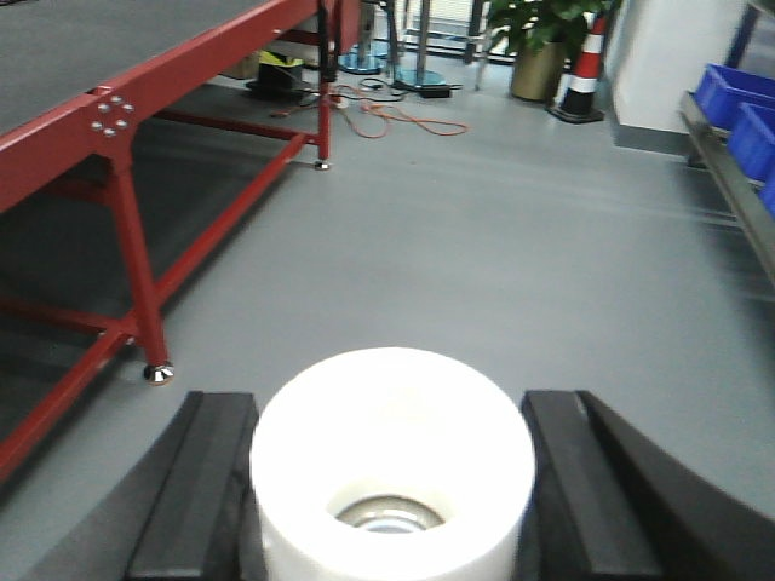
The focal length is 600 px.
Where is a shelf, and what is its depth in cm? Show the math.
Position in the image: (727, 170)
Edge pixels: (722, 194), (748, 179)
Span in pixels = sqrt((748 - 722)^2 + (194 - 179)^2) = 30 px
Physical span ≈ 10.2 cm
Distance from the camera = focal length * physical span / span in pixels = 600 * 10.2 / 30 = 204.0 cm
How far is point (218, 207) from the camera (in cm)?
232.2
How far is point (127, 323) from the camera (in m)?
1.571
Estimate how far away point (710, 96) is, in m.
2.413
